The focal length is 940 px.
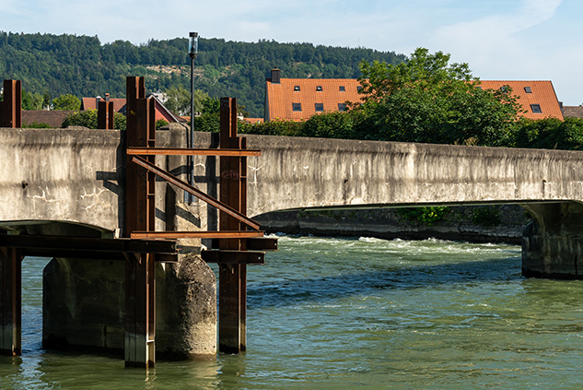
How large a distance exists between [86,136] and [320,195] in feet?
22.1

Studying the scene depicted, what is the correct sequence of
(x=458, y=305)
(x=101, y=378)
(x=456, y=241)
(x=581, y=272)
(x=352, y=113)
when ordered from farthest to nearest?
(x=352, y=113) > (x=456, y=241) > (x=581, y=272) > (x=458, y=305) > (x=101, y=378)

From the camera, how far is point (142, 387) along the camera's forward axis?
1617 centimetres

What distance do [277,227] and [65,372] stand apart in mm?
41097

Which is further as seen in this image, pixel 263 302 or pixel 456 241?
pixel 456 241

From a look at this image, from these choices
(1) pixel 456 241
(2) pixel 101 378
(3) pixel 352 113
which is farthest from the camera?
(3) pixel 352 113

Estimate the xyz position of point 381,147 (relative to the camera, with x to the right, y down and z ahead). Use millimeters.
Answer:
(2284, -1213, 23720)

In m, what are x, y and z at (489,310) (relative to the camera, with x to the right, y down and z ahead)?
(5.75, 3.34, 27.34)

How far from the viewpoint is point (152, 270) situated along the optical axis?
16869 mm

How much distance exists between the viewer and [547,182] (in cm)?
3169

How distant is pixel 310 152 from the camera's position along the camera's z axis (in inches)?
842

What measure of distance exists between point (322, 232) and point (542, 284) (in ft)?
80.2

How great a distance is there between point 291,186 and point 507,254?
89.2 ft

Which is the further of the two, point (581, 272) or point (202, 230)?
point (581, 272)

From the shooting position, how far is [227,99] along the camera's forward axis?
18.7 metres

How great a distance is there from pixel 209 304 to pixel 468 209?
39.4 m

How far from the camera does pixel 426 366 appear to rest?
762 inches

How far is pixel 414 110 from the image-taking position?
62.3 m

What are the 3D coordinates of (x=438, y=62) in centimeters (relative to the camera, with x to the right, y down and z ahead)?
(1182, -1064, 7512)

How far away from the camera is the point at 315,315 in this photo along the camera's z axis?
2556cm

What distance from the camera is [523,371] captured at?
755 inches

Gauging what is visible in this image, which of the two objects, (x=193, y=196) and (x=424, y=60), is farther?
(x=424, y=60)

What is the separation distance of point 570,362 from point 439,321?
5.48 meters
